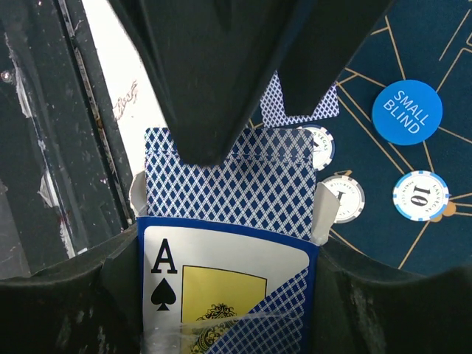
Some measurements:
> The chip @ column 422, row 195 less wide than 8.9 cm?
Yes.
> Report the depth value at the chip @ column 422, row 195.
Close to 22.7 cm.
